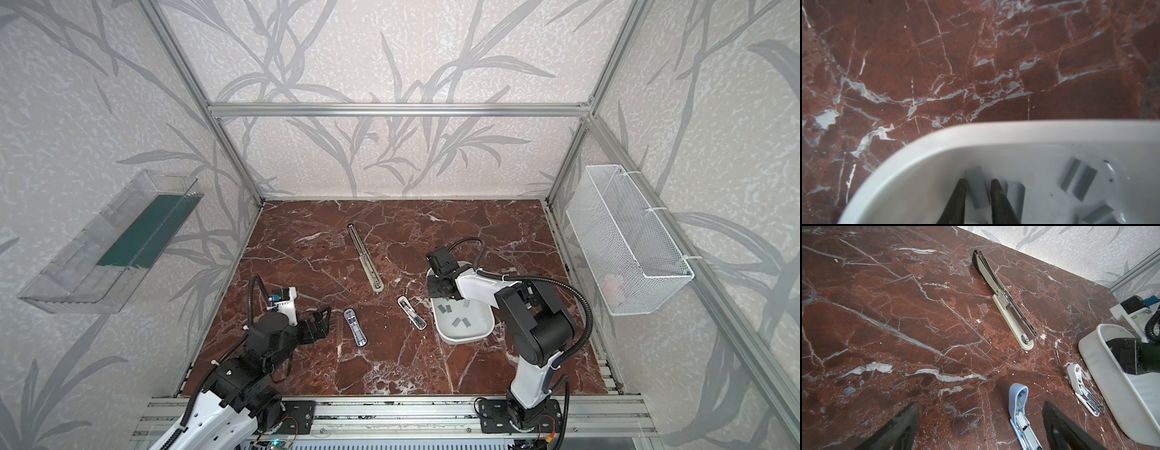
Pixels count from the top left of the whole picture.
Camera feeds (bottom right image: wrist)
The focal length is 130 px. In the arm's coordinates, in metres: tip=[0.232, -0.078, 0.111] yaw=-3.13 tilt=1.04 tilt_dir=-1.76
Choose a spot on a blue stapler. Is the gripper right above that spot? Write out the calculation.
Blue stapler: at (1016, 400)
Spot straight below the gripper: (954, 414)
Gap right in the image: about 0.084 m
Gap up in the image: about 0.015 m
Image right, in the arm's axes = (cos(yaw), sin(yaw)) = (cos(-3.13), sin(-3.13)) = (-1.000, -0.012)
Image up, in the arm's axes = (-sin(yaw), cos(yaw)) = (0.012, -1.000)
Move = gap right * image right + gap up * image up = 0.084 * (-1.000, -0.012) + 0.015 * (0.012, -1.000) = (-0.084, -0.016) m
New position = tip + move = (0.232, -0.078) + (-0.084, -0.016) = (0.148, -0.094) m
Length of the move = sqrt((-0.084)^2 + (-0.016)^2) = 0.086 m
Lined up (within 0.02 m)? 0.086 >= 0.02, so no
